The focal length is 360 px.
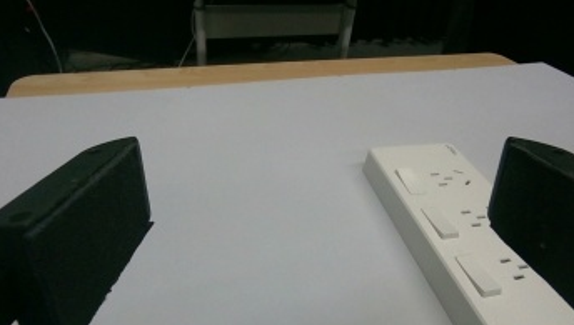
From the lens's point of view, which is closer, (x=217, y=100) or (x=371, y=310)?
(x=371, y=310)

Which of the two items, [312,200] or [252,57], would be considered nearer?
[312,200]

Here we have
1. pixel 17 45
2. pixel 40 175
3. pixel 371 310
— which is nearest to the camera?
pixel 371 310

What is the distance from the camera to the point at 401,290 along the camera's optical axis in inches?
9.15

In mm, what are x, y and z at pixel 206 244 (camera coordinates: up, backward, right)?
(-56, -249, -56)

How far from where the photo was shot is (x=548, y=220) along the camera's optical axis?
3.00 inches

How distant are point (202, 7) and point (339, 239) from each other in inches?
65.88

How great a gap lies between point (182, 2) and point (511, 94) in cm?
172.2

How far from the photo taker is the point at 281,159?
0.339 m

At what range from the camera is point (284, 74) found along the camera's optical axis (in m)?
0.526

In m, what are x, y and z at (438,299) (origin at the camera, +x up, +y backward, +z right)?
(-0.088, -0.229, 0.097)

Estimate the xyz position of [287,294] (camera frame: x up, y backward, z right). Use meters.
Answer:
(-0.082, -0.223, 0.001)

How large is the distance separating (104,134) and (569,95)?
63.2 cm

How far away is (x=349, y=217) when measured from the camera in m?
0.284

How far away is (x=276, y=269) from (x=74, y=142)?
227 mm

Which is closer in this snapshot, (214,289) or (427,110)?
(214,289)

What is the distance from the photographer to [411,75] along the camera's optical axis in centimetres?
54.1

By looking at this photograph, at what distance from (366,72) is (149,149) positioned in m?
0.362

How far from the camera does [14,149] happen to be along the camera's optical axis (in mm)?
316

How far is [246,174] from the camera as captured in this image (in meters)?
0.316

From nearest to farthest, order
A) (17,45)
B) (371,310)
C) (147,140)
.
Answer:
1. (371,310)
2. (147,140)
3. (17,45)

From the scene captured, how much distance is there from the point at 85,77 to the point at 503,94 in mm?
572

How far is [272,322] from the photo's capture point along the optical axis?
0.206 m
